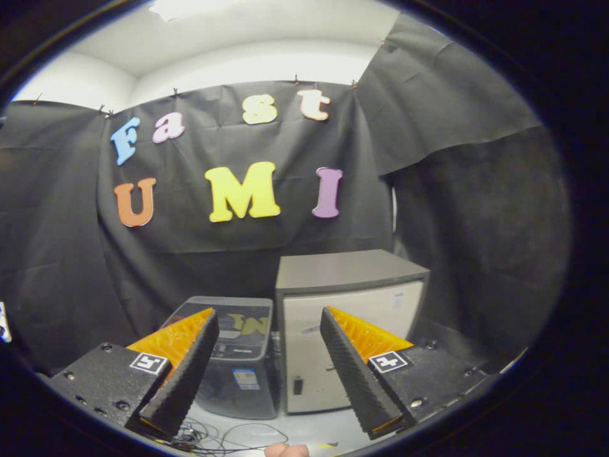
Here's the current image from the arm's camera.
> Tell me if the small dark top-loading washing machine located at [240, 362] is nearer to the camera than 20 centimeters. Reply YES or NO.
NO
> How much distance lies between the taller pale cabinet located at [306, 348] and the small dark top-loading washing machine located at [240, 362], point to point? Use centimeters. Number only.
22.8
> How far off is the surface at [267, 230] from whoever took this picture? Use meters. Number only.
1.061
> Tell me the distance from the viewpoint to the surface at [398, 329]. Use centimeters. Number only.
48.2
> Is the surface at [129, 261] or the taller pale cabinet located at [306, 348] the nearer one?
taller pale cabinet located at [306, 348]
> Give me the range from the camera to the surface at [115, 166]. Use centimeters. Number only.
90.1
